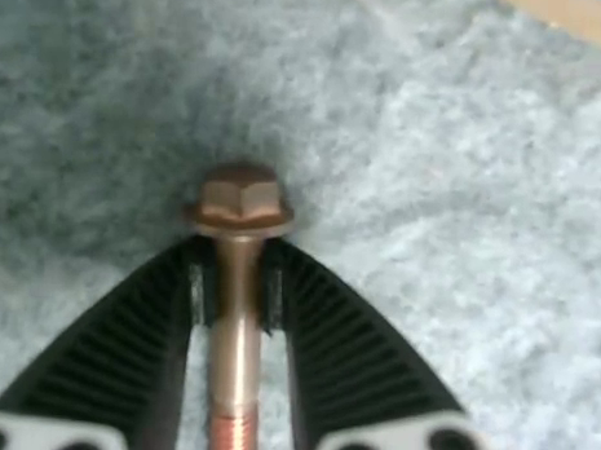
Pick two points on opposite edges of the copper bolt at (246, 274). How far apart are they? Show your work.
Physical size ≈ 4.8 cm
Edges: (236, 165), (258, 404)
Size in pixels = √((258 − 236)² + (404 − 165)²) = 240 px
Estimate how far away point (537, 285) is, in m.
0.118
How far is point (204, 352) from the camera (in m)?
0.117
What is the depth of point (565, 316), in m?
0.120
